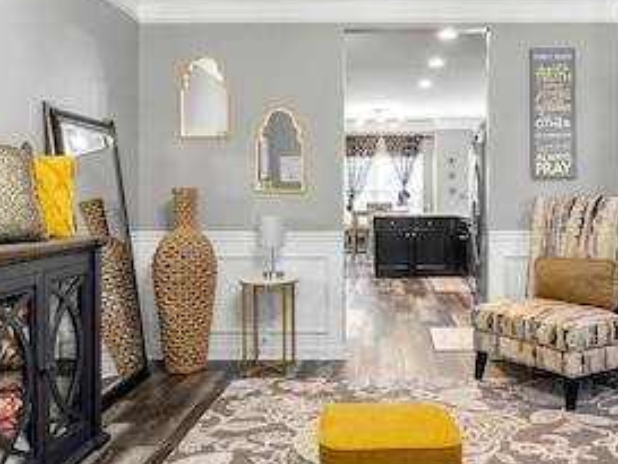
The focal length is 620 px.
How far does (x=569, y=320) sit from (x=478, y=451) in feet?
3.15

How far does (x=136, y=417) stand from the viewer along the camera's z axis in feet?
10.8

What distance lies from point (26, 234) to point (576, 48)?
138 inches

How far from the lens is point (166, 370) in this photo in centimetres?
416

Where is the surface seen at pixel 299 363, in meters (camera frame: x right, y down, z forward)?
(-0.04, 0.87, 4.26)

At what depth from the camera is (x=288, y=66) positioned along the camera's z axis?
4.22 meters

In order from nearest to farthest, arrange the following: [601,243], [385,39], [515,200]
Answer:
1. [601,243]
2. [515,200]
3. [385,39]

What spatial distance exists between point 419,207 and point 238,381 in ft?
27.8

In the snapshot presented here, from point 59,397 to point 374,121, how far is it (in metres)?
9.37

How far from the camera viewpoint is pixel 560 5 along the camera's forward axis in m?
3.96

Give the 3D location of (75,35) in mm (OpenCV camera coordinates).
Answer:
(-1234, -1070, 3429)

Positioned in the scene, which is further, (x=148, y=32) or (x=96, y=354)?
(x=148, y=32)

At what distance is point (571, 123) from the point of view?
4.03 meters

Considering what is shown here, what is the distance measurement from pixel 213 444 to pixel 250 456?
0.22m

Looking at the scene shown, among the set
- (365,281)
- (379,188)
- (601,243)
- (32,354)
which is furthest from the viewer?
(379,188)

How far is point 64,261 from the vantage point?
98.5 inches

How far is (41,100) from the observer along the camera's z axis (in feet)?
10.2

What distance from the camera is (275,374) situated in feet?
13.1

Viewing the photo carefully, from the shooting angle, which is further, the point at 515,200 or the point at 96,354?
the point at 515,200

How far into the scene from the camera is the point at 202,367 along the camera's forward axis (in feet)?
13.8

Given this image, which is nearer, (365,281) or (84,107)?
(84,107)

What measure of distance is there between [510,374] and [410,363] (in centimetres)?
68

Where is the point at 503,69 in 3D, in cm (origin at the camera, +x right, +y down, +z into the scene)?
(134, -112, 407)
